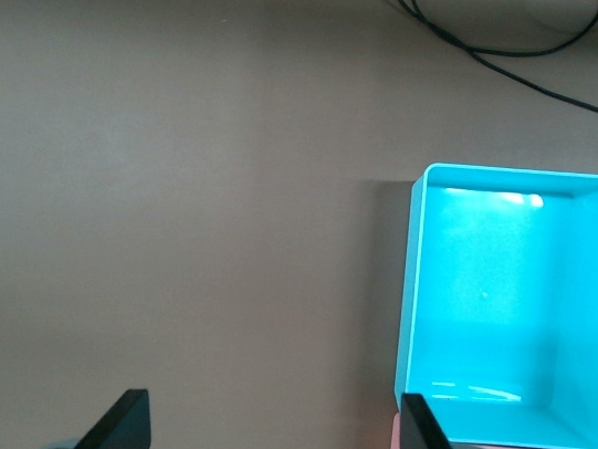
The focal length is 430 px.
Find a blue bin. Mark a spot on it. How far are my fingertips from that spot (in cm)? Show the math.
Where the fingertips would meet: pixel (278, 402), depth ≈ 16.4 cm
Blue bin: pixel (516, 271), depth ≈ 58.4 cm
Forward = object depth − fingertip depth = 58.4 − 16.4 = 42.0 cm
Right of the fingertips ≈ 29.9 cm
Down from the fingertips ≈ -2.5 cm
Straight-line distance = √(forward² + right² + down²) = √(42.0² + 29.9² + (-2.5)²) = 51.6 cm
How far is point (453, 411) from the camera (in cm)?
55.8
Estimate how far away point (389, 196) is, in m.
0.582
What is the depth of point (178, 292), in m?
0.592
